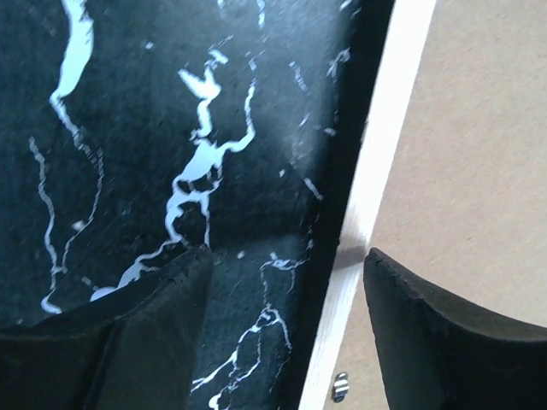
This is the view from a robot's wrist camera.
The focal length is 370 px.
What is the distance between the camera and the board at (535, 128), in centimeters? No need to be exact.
16 centimeters.
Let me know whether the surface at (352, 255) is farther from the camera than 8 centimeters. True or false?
True.
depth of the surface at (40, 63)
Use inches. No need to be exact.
4 inches.
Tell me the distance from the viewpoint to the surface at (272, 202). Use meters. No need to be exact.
0.15 meters.
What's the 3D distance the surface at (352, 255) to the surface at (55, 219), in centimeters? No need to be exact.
11 centimeters.
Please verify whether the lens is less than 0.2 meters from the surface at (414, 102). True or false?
True.
